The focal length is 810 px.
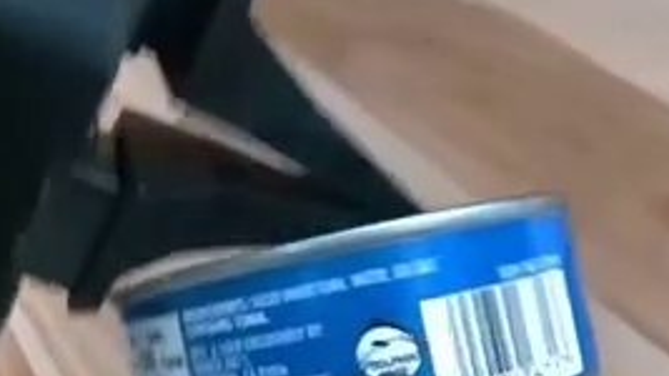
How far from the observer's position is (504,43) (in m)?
0.22

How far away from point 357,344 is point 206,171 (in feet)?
0.18

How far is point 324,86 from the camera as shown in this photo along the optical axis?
9.73 inches

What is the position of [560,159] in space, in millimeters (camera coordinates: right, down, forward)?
(53, -6, 197)

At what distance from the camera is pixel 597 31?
0.682 ft

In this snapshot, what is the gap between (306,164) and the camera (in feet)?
0.52

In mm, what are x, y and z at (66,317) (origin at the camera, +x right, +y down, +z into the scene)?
(-88, 42, 259)

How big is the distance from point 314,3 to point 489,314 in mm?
166

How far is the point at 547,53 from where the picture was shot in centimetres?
21.3

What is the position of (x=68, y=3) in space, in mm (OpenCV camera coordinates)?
(-27, -19, 85)

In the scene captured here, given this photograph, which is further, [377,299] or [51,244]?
[51,244]

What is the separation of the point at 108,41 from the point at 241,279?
0.04 m

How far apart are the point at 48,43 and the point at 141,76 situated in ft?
0.69

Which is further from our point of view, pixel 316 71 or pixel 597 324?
pixel 316 71

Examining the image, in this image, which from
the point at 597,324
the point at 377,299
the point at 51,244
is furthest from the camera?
the point at 597,324

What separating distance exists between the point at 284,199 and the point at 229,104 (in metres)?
0.03

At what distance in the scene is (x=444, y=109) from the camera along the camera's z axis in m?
0.22

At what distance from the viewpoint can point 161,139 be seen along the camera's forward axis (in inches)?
6.21

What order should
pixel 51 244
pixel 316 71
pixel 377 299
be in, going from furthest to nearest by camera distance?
pixel 316 71, pixel 51 244, pixel 377 299

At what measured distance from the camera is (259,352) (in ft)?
0.38

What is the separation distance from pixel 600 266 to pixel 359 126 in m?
0.08

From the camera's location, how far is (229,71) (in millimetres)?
142
